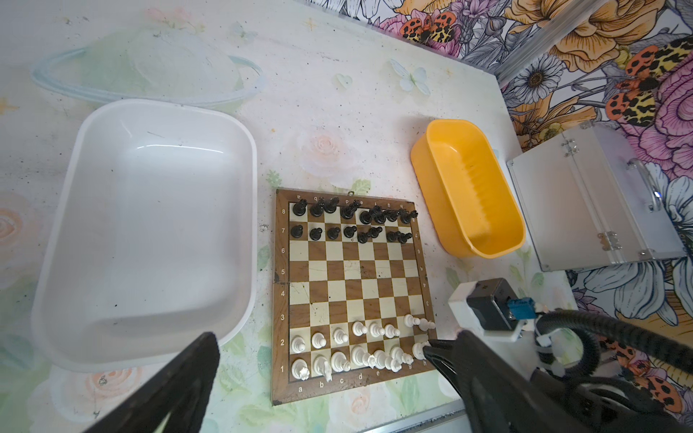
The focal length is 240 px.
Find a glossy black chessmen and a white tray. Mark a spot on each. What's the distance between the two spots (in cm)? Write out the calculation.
Glossy black chessmen: at (299, 206), depth ~ 32.9 cm
White tray: at (148, 278), depth ~ 26.9 cm
Gap across the image ~ 17.4 cm
Depth gap = 32.9 - 26.9 = 6.0 cm
Distance = sqrt(gap across the image**2 + depth gap**2) = sqrt(17.4**2 + 6.0**2) = 18.4 cm
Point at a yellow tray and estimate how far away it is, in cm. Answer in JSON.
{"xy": [470, 202], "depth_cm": 50.8}
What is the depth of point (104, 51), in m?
0.334
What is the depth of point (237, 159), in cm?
34.2
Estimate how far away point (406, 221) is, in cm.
40.4
